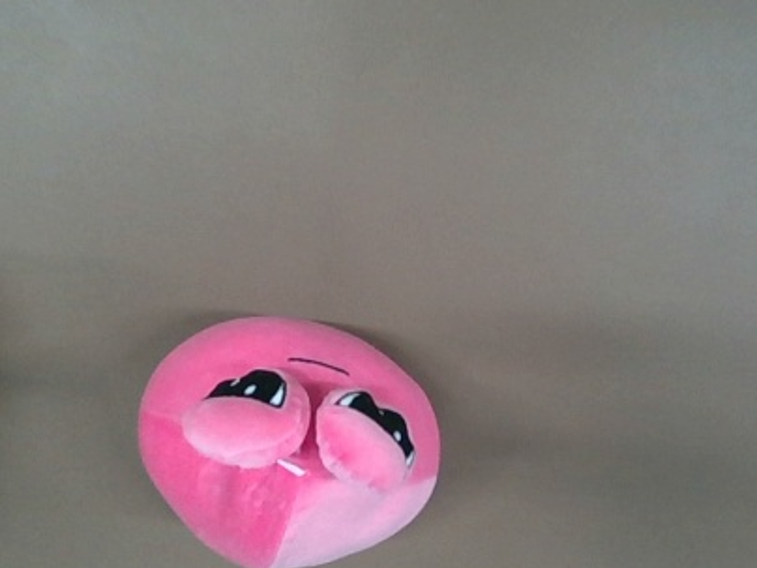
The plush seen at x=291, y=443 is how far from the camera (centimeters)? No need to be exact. 34
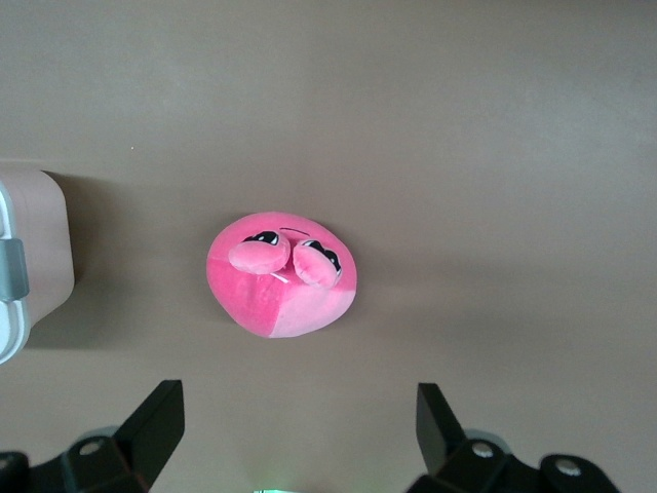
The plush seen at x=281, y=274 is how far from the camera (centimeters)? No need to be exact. 42
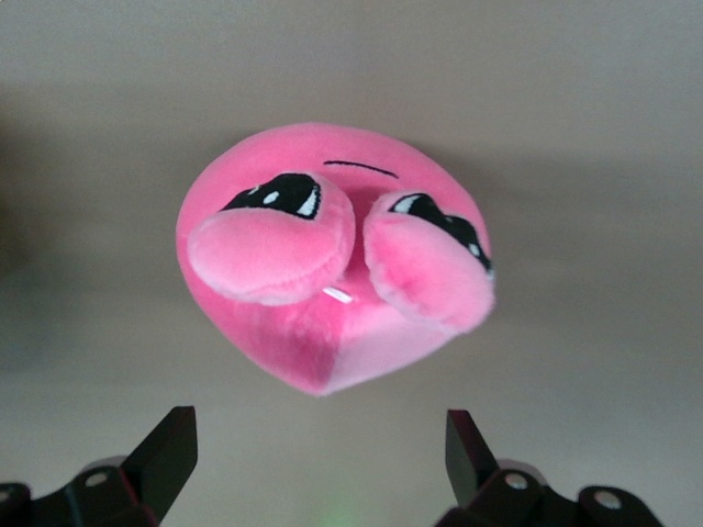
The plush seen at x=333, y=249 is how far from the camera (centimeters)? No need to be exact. 15
